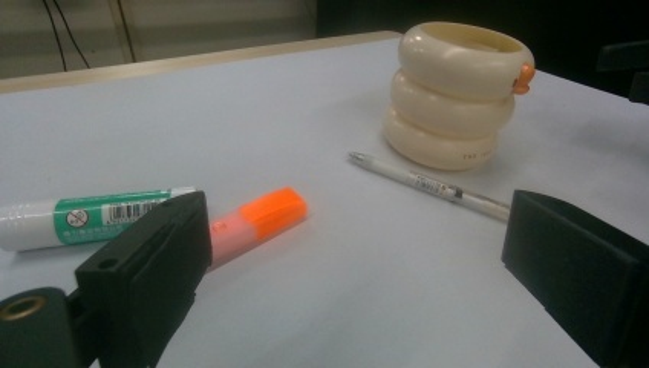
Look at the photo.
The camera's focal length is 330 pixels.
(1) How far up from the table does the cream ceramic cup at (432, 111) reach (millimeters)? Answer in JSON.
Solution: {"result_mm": 62}
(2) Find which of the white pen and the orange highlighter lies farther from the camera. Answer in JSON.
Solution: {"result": "white pen"}
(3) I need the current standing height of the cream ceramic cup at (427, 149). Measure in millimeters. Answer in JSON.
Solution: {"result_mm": 30}
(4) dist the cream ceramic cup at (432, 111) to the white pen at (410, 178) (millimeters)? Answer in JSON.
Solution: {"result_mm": 54}
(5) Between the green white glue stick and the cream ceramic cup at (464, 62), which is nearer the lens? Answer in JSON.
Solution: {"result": "green white glue stick"}
